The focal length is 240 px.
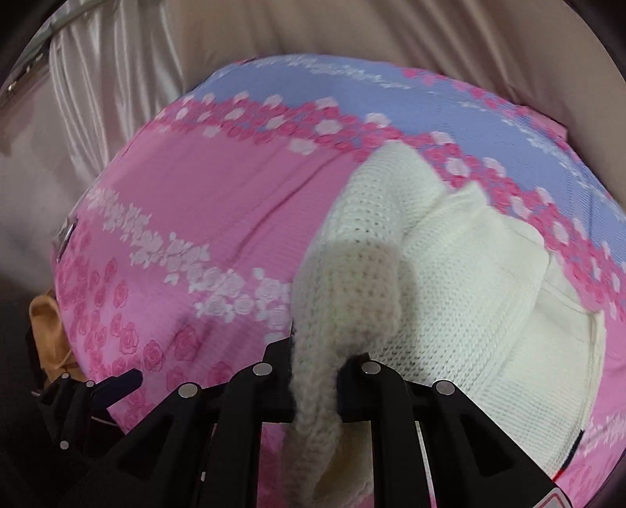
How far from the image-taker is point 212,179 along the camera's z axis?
293 mm

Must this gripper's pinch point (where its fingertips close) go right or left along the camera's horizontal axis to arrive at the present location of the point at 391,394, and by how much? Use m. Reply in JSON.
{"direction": "right", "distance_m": 0.022}

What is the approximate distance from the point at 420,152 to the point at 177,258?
334 mm

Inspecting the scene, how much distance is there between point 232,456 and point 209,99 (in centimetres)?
57.1

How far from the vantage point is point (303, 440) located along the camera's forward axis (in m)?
0.067

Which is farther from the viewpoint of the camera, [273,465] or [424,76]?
[424,76]

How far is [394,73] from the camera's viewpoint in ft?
1.209

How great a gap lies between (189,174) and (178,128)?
0.606ft

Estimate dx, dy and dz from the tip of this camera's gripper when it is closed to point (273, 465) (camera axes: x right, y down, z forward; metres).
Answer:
(-0.037, 0.143, 0.024)

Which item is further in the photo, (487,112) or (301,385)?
(487,112)

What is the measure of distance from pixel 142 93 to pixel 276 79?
0.358m

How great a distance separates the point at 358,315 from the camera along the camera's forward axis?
0.088m

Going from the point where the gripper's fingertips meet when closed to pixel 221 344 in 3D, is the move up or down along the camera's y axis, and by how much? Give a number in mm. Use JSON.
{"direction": "down", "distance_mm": 41}

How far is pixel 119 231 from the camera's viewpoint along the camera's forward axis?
0.285m

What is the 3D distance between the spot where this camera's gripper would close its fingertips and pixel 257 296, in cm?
10.7

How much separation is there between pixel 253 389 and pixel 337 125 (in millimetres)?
344

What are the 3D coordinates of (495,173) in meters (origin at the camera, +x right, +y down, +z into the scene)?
(0.259, -0.126, 0.256)

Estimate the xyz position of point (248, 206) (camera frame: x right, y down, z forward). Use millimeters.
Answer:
(-75, -63, 264)

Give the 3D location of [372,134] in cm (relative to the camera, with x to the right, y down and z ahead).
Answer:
(8.1, -17.8, 29.9)

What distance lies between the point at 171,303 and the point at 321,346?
212mm

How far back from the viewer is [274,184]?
0.273 m

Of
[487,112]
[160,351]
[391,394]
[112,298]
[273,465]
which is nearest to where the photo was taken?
[391,394]

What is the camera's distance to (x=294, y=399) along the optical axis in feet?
0.229

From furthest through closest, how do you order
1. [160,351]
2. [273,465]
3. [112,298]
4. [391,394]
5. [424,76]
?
[424,76], [112,298], [160,351], [273,465], [391,394]

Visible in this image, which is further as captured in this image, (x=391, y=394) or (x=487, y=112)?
(x=487, y=112)

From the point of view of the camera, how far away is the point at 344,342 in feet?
0.273

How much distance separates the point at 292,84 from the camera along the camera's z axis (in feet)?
1.162
